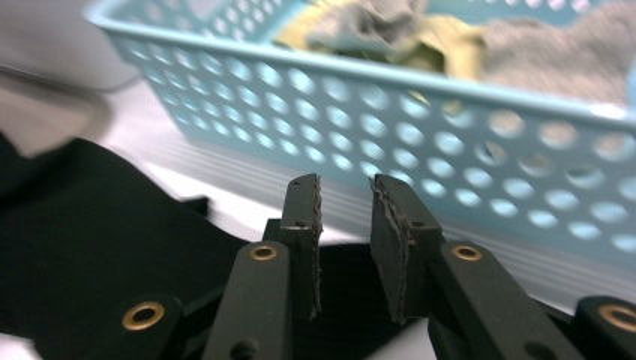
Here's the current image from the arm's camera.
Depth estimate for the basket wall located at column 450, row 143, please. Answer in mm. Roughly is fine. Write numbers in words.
One hundred twenty-three millimetres
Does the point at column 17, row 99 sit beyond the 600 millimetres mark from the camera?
Nope
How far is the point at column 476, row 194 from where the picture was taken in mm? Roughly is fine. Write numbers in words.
One hundred thirty-nine millimetres
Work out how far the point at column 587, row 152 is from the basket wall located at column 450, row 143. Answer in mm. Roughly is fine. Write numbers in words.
Forty-one millimetres
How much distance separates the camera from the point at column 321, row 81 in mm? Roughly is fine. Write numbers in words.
One hundred twenty-four millimetres
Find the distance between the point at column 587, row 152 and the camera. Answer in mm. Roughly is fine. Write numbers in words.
One hundred two millimetres
